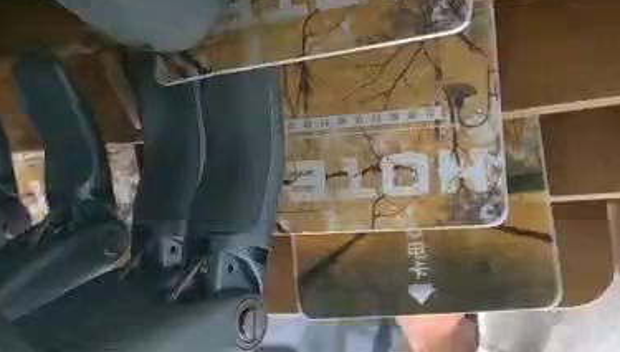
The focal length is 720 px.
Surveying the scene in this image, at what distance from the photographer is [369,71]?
158 mm

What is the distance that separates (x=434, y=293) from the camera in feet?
0.59

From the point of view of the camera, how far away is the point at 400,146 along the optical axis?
0.16 m

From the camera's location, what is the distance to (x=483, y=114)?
154 mm

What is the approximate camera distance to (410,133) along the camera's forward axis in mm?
158

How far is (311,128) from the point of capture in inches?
6.40
